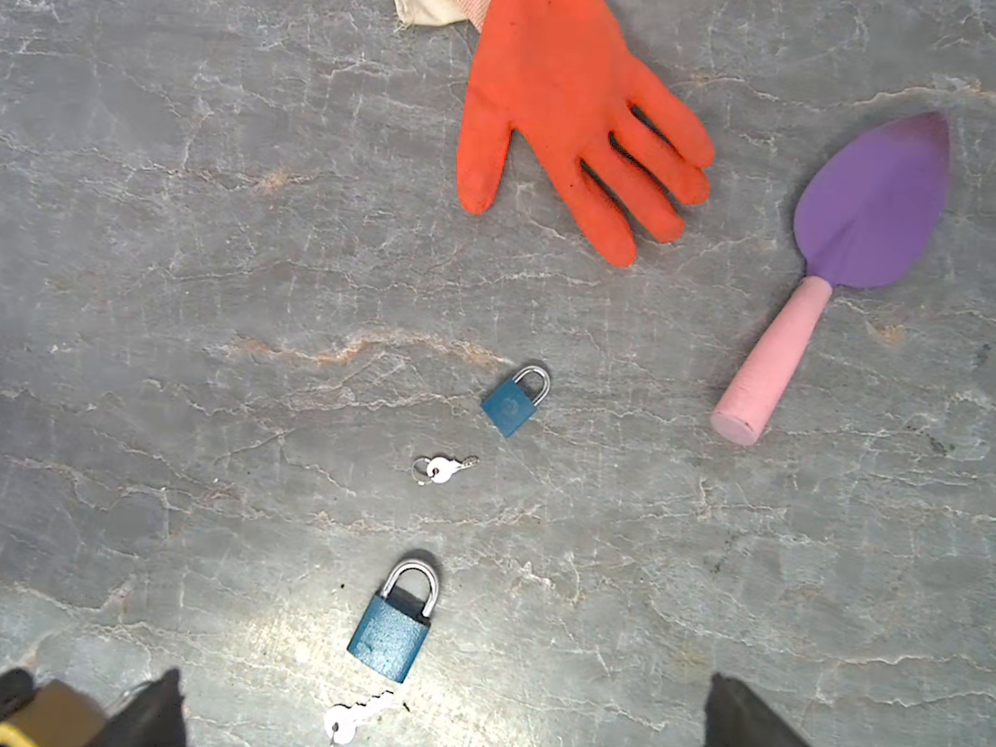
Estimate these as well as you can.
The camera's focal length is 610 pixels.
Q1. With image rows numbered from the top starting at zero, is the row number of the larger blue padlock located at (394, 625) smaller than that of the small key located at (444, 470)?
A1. No.

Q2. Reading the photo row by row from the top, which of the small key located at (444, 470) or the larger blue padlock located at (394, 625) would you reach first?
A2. The small key.

